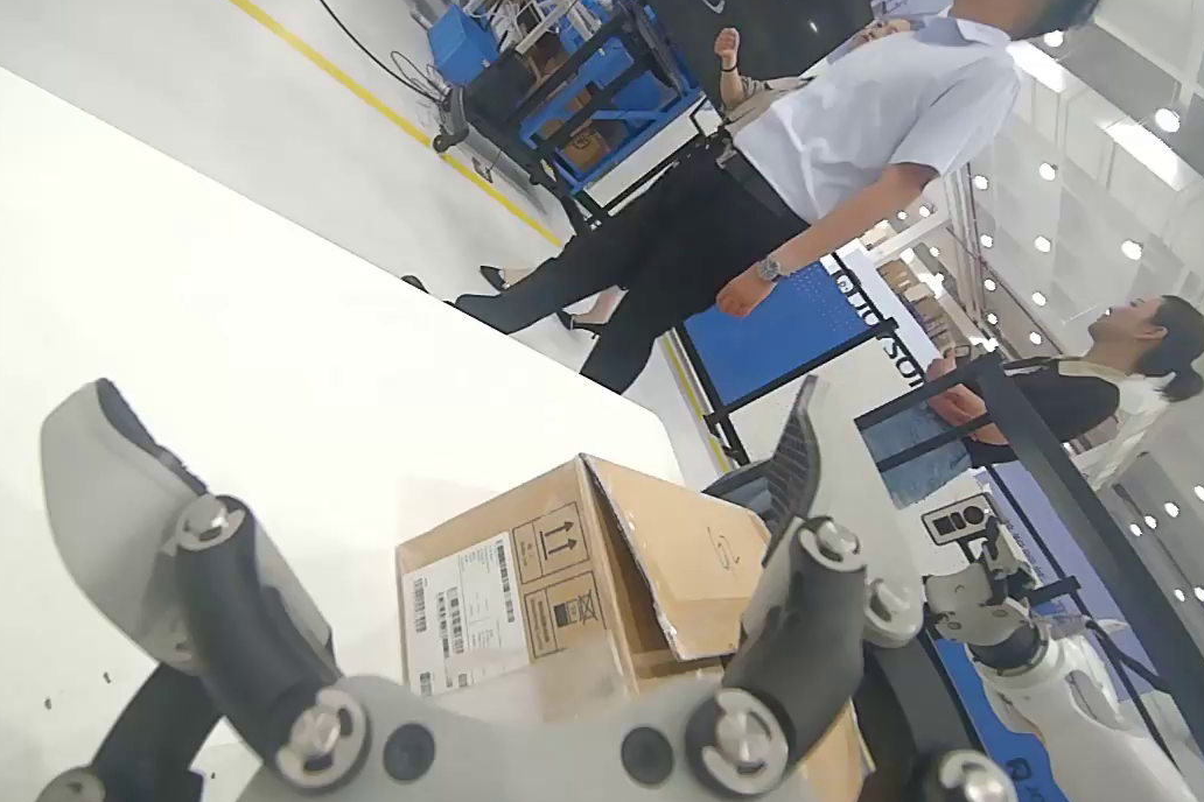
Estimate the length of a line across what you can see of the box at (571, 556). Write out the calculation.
True span ≈ 11.6 cm
Endpoints: (547, 473), (611, 693)
Apparent span = sqrt((611 - 547)^2 + (693 - 473)^2) = 229 px
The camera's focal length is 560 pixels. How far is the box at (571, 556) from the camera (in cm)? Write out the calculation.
Distance from the camera = focal length * true span / apparent span = 560 * 11.6 / 229 = 28.4 cm
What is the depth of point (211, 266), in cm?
38.0
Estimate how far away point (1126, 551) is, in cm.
69.7
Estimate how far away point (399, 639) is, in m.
0.348
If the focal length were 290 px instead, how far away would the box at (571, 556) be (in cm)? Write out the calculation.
Distance from the camera = focal length * true span / apparent span = 290 * 11.6 / 229 = 14.7 cm
